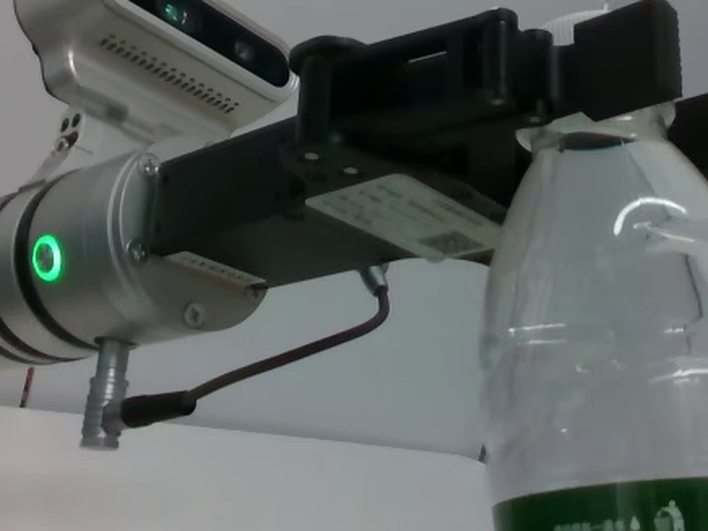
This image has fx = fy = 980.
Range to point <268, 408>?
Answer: 854 mm
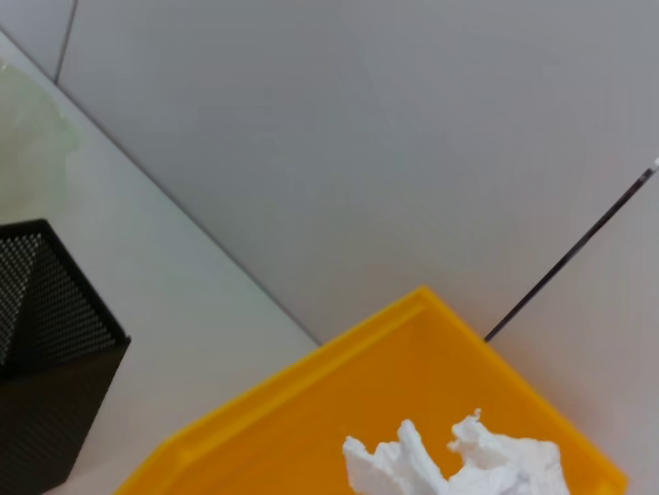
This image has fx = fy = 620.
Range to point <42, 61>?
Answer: 540 mm
